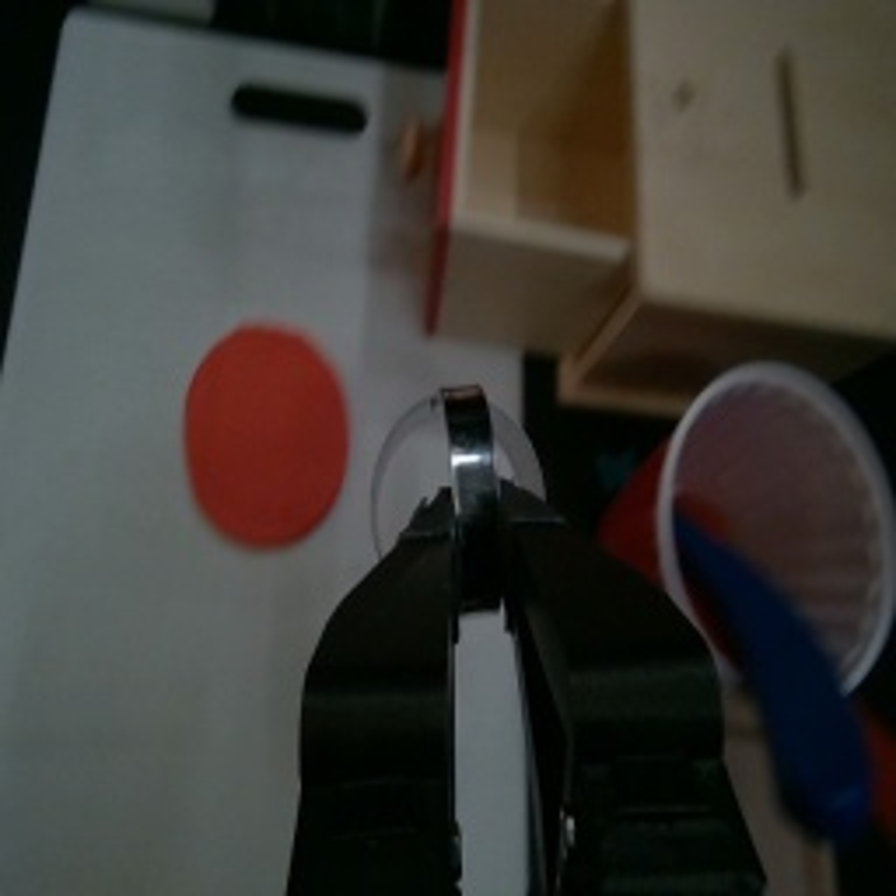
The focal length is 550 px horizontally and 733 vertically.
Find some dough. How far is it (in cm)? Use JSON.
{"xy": [271, 432], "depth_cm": 30.7}
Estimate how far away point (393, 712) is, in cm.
7.1
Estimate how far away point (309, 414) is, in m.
0.311
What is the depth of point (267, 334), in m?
0.317
